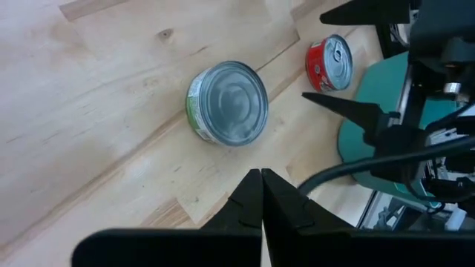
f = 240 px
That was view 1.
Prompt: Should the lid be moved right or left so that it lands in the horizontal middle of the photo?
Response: Left

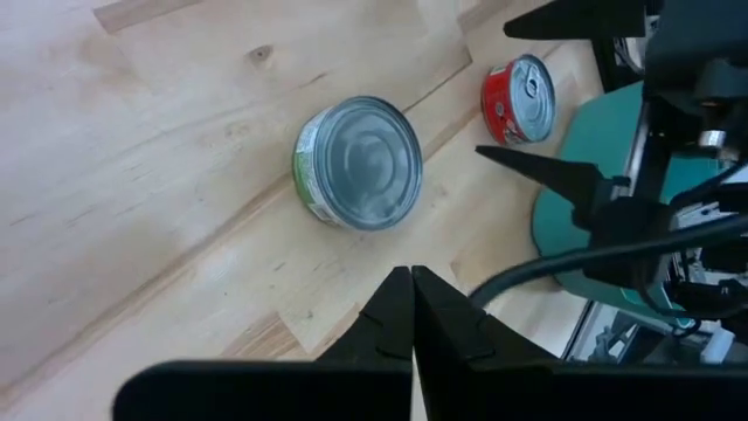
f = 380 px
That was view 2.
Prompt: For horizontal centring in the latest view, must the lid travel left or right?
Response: Left

